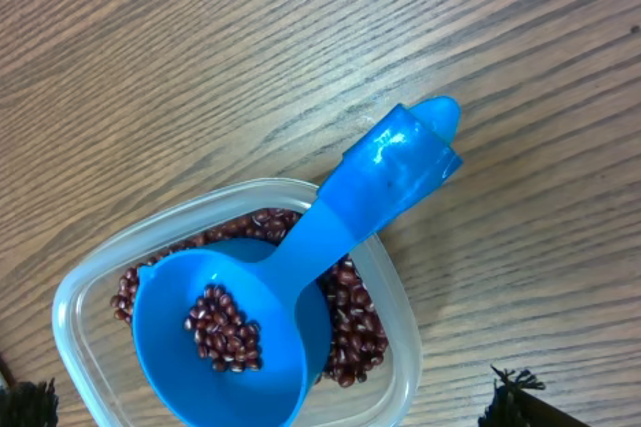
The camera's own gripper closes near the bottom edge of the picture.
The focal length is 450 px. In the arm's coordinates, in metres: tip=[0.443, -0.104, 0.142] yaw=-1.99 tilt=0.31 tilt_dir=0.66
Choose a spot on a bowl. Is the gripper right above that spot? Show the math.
Bowl: pixel (352, 415)
Spot straight below the gripper: (341, 260)
Error right in the image ~ 0.010 m
Error up in the image ~ -0.062 m
Image right, in the arm's axes = (cos(yaw), sin(yaw)) = (cos(-1.99), sin(-1.99)) = (-0.407, -0.913)
Image up, in the arm's axes = (-sin(yaw), cos(yaw)) = (0.913, -0.407)
Move = error right * image right + error up * image up = 0.010 * (-0.407, -0.913) + (-0.062) * (0.913, -0.407) = (-0.061, 0.016) m
Goal = tip + move = (0.443, -0.104) + (-0.061, 0.016) = (0.382, -0.088) m
Distance to move = sqrt((-0.061)**2 + 0.016**2) = 0.063 m
Lined up (within 0.02 m)? 0.063 >= 0.02, so no
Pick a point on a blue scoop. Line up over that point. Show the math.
Blue scoop: pixel (237, 405)
Spot straight below the gripper: (341, 260)
Error right in the image ~ -0.044 m
Error up in the image ~ -0.073 m
Image right, in the arm's axes = (cos(yaw), sin(yaw)) = (cos(-1.99), sin(-1.99)) = (-0.407, -0.913)
Image up, in the arm's axes = (-sin(yaw), cos(yaw)) = (0.913, -0.407)
Move = error right * image right + error up * image up = -0.044 * (-0.407, -0.913) + (-0.073) * (0.913, -0.407) = (-0.049, 0.070) m
Goal = tip + move = (0.443, -0.104) + (-0.049, 0.070) = (0.394, -0.034) m
Distance to move = sqrt((-0.049)**2 + 0.070**2) = 0.085 m
Lined up already (within 0.02 m)? 0.085 >= 0.02, so no
